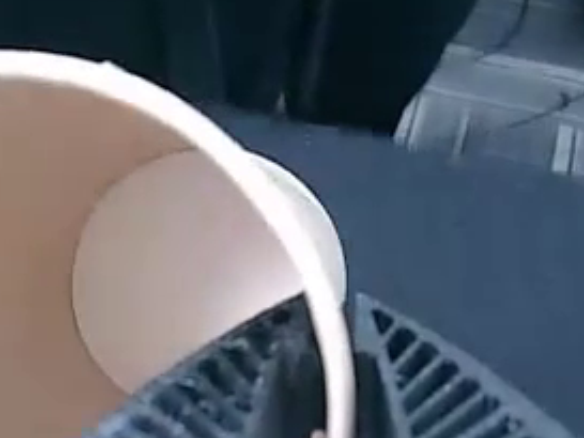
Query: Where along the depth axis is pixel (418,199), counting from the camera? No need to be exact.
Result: 0.44 metres
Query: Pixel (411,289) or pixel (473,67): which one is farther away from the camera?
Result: pixel (473,67)
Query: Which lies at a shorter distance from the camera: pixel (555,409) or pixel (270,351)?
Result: pixel (270,351)
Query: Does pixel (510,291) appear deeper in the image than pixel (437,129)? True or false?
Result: false
